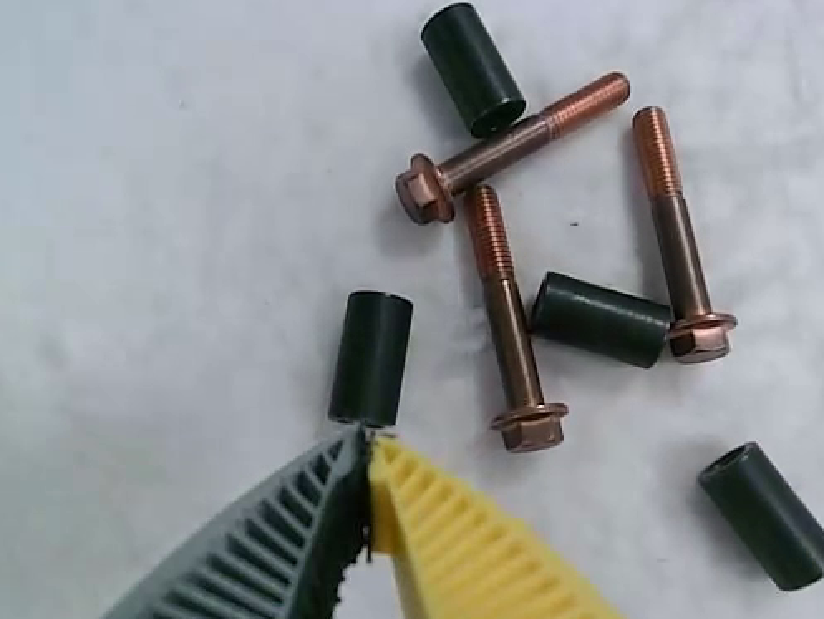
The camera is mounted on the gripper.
**Question:** What's the outlying sleeve seen at (770, 515)'s width (millimetres)?
**Answer:** 18 mm

